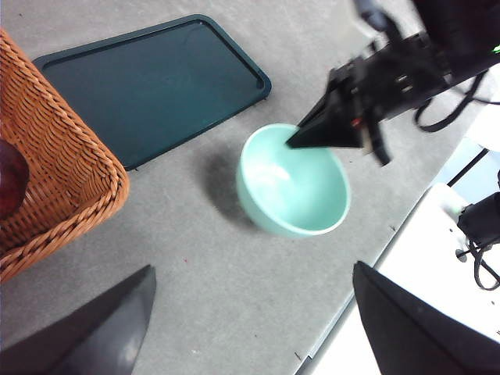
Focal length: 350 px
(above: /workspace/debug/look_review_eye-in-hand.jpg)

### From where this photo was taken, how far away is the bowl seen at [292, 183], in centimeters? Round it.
41 cm

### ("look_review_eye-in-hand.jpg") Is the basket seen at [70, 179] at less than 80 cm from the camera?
Yes

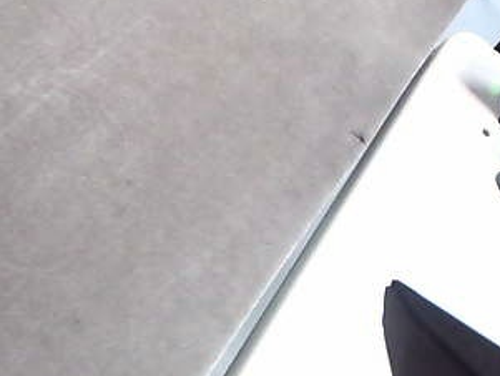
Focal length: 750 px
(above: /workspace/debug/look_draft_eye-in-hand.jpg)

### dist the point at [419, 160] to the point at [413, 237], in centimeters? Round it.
5 cm

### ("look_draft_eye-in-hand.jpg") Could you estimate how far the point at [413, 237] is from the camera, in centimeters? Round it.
45 cm

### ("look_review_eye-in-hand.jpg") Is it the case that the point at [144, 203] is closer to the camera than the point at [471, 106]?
Yes

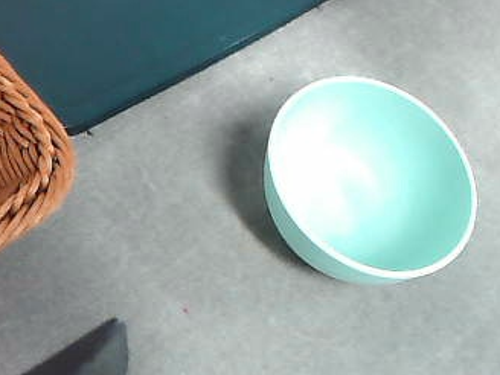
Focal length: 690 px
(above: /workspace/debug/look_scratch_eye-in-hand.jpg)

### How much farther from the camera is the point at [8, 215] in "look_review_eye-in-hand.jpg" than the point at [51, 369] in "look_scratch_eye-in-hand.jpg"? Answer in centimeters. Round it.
17 cm

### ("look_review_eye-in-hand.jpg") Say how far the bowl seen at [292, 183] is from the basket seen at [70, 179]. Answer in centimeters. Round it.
23 cm

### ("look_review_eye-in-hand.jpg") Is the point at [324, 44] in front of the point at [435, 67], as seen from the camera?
No

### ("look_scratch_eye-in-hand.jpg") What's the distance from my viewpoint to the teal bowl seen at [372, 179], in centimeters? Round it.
43 cm

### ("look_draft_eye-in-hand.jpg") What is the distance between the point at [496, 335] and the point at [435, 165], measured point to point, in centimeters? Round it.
10 cm

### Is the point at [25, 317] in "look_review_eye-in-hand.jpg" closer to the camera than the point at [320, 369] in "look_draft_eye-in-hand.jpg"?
Yes

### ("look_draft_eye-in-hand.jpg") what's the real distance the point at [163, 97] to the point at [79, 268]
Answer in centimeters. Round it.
11 cm

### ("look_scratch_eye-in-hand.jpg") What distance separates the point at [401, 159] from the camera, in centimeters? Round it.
41 cm

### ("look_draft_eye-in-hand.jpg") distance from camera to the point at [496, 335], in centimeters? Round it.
45 cm

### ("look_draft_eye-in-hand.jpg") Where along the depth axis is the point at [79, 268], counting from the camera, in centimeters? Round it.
34 cm

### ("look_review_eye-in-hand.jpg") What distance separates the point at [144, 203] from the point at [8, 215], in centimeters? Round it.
12 cm

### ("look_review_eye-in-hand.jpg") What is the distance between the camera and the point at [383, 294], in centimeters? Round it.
10 cm

